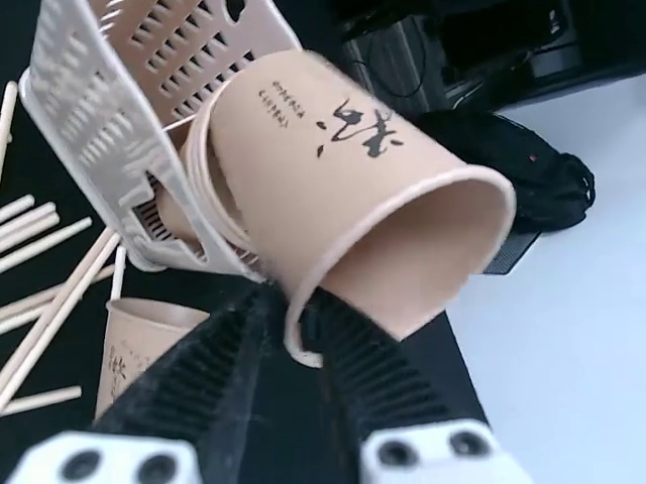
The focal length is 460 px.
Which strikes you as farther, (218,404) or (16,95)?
(16,95)

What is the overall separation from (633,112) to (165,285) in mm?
898

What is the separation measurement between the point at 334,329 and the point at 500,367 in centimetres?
59.0

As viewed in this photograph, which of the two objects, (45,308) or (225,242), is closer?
(225,242)

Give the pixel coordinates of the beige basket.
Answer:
(102, 121)

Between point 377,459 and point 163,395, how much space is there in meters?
0.043

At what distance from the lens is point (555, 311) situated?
0.648 metres

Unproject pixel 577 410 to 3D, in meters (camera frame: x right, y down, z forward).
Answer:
(0.313, 0.211, 0.552)

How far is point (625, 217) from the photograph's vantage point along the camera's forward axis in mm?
705

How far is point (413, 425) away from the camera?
0.085 metres

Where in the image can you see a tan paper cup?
[373,212]

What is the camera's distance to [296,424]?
1.225 ft

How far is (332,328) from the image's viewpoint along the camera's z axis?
11.4 cm

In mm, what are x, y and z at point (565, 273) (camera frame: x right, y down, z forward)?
(368, 57, 683)

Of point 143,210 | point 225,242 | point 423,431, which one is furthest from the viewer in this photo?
point 143,210

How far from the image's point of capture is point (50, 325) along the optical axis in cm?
27.4

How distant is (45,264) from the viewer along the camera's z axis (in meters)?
0.278

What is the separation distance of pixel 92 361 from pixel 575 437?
1.745ft

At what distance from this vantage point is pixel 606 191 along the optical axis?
29.79 inches
